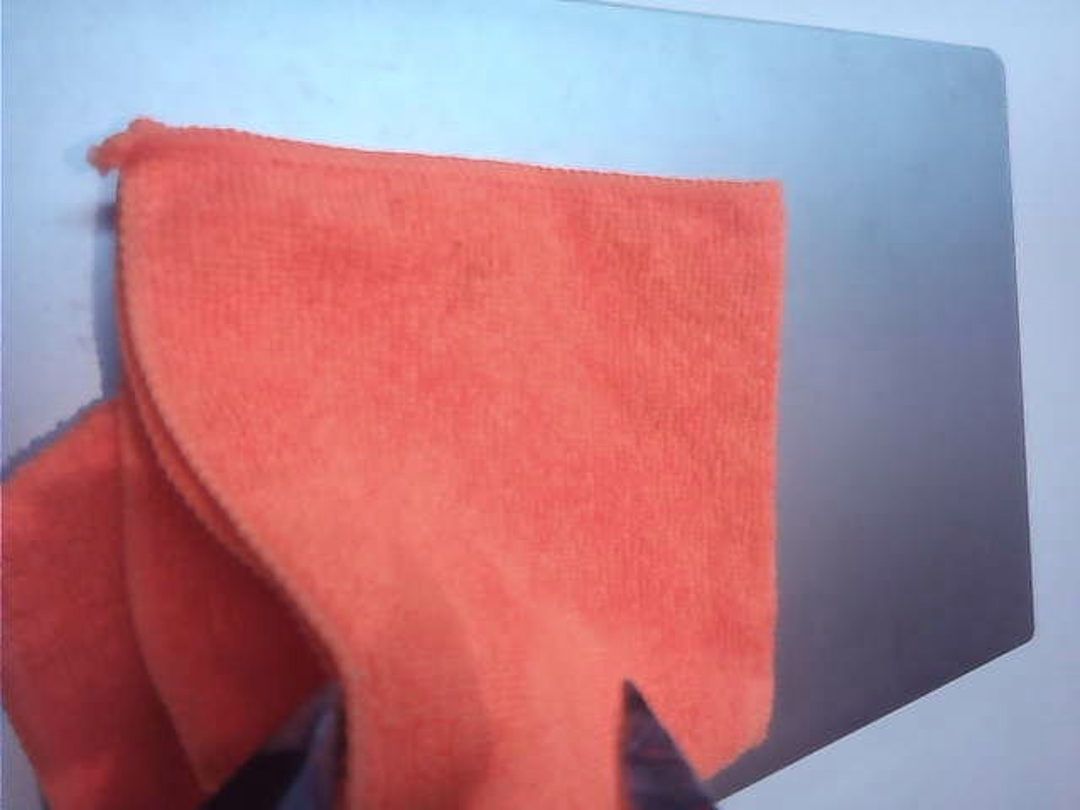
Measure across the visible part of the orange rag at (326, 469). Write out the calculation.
Actual span ≈ 16.6 cm
Edge pixels: (31, 463), (774, 479)
Apparent span = √((774 − 31)² + (479 − 463)²) = 743 px
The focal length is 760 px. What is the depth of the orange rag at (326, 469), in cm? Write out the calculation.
Depth = focal length × actual span / apparent span = 760 × 16.6 / 743 = 17.0 cm
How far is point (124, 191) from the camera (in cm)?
13.4
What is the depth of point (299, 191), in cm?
14.8
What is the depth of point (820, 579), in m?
0.25
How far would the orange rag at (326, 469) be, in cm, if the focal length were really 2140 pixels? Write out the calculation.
Depth = focal length × actual span / apparent span = 2140 × 16.6 / 743 = 47.8 cm
